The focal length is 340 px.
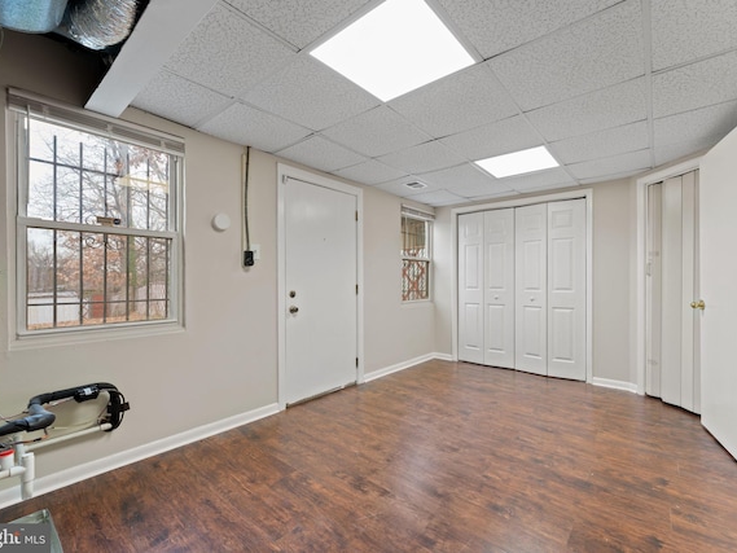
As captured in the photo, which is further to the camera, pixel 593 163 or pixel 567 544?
pixel 593 163

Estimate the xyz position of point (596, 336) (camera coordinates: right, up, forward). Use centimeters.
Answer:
(258, -67, 380)

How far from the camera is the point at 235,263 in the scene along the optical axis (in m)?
2.81

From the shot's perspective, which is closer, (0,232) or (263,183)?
(0,232)

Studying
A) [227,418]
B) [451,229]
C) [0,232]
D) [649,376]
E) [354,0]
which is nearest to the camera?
[354,0]

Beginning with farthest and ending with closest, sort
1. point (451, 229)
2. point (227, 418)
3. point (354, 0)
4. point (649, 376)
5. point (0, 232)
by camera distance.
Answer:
point (451, 229)
point (649, 376)
point (227, 418)
point (0, 232)
point (354, 0)

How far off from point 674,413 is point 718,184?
1947mm

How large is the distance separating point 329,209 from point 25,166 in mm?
2248

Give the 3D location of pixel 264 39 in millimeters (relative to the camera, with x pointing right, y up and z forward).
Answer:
(-480, 1103, 1598)

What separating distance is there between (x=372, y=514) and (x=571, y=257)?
11.7 ft

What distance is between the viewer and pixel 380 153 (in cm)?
298

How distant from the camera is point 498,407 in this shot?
3.14 metres

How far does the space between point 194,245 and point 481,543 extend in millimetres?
2518

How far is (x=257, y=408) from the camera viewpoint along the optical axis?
294cm

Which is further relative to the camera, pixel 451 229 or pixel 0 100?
pixel 451 229

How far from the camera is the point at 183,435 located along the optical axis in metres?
2.48

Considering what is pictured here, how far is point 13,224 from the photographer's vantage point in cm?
186

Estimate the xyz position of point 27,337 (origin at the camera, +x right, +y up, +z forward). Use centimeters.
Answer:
(-186, -33, 191)

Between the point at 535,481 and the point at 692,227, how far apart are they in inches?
106

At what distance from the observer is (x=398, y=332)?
449 cm

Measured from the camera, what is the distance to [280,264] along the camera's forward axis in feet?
10.3

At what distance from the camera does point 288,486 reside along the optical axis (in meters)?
1.99

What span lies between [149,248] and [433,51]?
2170 millimetres
